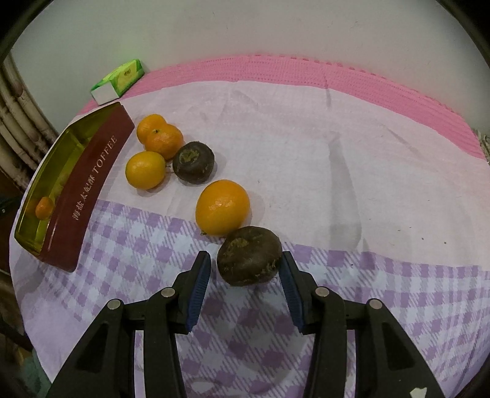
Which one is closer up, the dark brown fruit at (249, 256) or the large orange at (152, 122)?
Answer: The dark brown fruit.
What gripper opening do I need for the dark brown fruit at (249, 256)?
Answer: About 3.7 centimetres.
